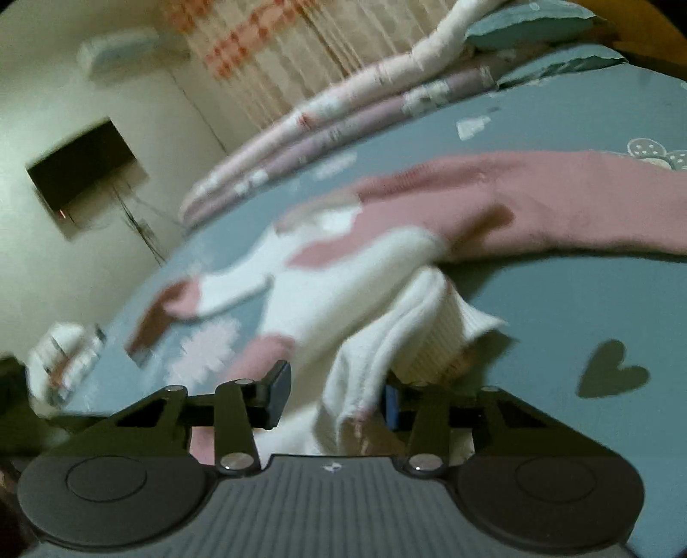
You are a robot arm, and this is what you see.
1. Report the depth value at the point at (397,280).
18.1 centimeters
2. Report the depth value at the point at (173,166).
215.2 centimeters
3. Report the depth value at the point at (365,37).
175.6 centimeters
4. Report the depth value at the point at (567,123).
32.5 centimeters
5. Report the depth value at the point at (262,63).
214.0 centimeters
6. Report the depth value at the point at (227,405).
8.2 centimeters
